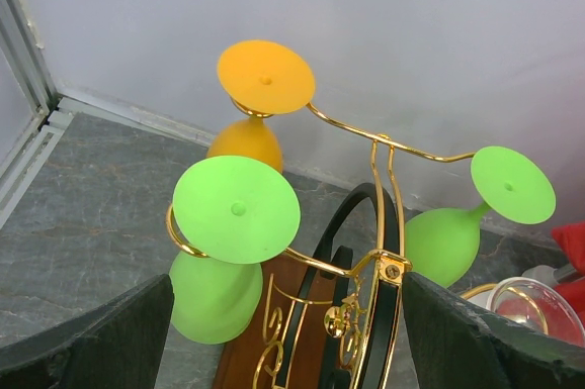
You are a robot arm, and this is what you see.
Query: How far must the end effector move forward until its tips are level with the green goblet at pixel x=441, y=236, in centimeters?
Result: 15.2 centimeters
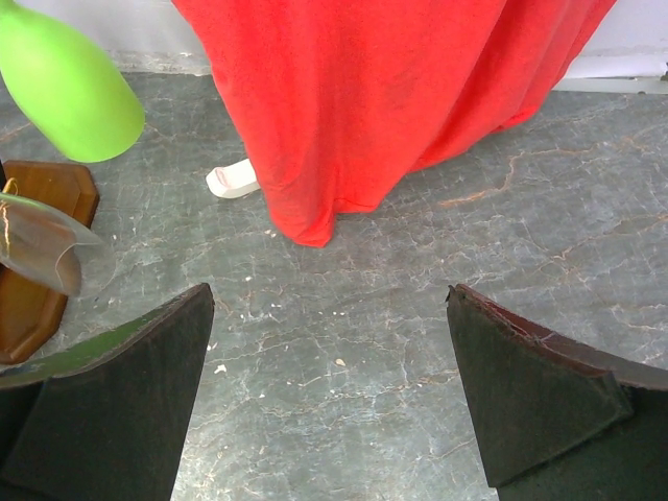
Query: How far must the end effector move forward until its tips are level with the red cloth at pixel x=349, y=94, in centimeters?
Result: 18.3 centimeters
